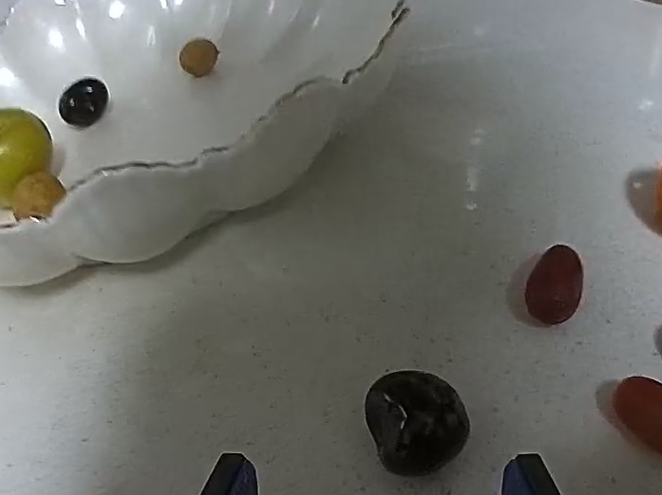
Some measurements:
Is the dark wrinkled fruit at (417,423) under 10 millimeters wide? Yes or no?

no

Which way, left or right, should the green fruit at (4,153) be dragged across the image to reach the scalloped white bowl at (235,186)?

right

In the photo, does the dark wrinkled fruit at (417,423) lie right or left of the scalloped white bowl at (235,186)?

right

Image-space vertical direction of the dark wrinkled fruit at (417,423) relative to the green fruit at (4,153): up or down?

down

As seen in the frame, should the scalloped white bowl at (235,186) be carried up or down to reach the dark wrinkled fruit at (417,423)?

down

